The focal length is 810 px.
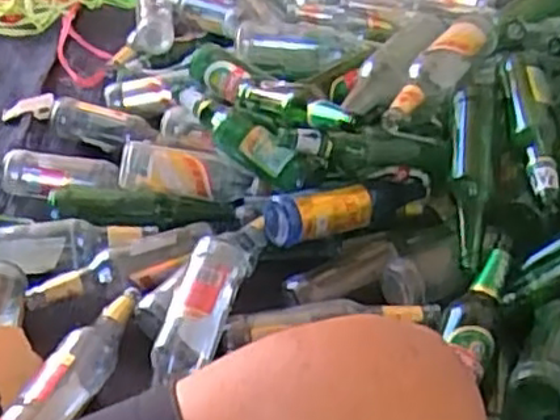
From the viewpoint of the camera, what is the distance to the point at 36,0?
5.470 feet

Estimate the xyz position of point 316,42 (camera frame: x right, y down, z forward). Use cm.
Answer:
(6.1, -27.7, 134.7)

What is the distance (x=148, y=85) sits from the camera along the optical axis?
135.2 cm

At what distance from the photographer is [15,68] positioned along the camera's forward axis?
1.56 m

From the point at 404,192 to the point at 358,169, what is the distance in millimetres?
70

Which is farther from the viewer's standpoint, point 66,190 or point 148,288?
point 66,190

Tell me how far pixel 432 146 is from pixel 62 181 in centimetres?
54.8

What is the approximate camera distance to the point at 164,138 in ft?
4.18

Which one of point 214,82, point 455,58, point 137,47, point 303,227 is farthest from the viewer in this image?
point 137,47

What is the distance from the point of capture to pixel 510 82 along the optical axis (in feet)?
3.76

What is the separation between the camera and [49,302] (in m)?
1.04

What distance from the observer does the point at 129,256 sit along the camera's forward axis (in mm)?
1085

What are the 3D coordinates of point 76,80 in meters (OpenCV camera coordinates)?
(-0.388, -0.247, 1.533)

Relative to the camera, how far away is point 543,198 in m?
1.02

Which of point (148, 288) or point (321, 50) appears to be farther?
point (321, 50)

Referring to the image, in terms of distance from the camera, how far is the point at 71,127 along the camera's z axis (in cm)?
137.0

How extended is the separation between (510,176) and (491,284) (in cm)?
26.8

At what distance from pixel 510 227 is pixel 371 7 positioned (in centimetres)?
53.8

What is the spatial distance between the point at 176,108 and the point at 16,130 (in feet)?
1.06

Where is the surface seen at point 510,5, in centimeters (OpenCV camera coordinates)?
(36.8, -32.6, 131.0)

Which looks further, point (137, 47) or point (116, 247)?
point (137, 47)

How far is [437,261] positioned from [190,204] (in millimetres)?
366

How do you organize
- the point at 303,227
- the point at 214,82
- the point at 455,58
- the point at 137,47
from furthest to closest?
the point at 137,47, the point at 214,82, the point at 455,58, the point at 303,227
